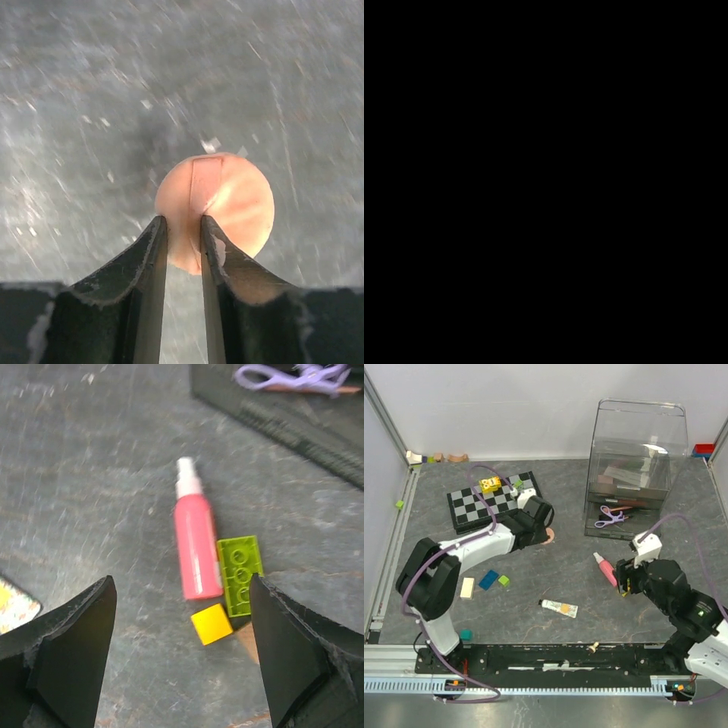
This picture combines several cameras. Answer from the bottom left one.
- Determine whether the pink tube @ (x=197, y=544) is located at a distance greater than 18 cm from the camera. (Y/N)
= Y.
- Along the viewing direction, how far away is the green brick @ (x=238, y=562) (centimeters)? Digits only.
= 28.5
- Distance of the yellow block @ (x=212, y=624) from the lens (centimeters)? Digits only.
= 27.0
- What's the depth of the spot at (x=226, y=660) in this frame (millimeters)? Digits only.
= 287
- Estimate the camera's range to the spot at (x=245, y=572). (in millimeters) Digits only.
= 289
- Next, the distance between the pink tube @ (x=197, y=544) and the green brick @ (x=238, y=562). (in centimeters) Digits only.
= 3.8
